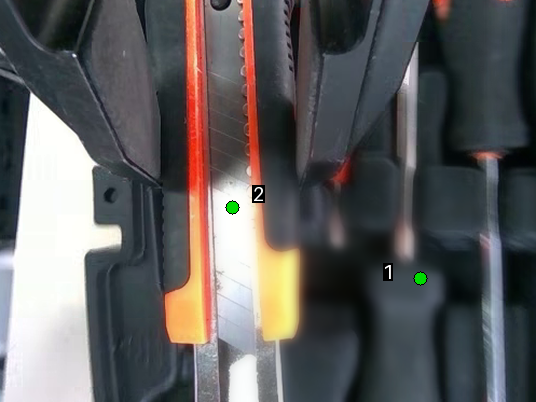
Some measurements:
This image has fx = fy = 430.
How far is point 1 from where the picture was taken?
Relative to the camera, point 1 sits at a depth of 124 millimetres.
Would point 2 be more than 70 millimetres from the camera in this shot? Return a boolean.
true
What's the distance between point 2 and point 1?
As the crow flies, point 2 to point 1 is 61 millimetres.
